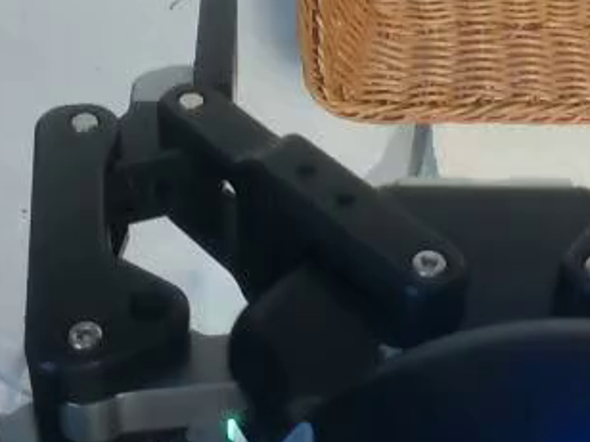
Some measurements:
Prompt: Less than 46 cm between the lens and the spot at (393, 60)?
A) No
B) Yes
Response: A)

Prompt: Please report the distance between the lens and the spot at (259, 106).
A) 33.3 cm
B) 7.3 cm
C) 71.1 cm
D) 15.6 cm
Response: C)

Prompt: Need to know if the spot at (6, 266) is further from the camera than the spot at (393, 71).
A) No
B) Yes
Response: B)

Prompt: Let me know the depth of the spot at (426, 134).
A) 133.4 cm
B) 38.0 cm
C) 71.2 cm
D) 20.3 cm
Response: C)

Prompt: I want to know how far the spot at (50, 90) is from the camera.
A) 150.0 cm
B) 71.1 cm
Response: B)

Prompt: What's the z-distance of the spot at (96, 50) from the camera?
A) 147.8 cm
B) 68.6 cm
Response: B)

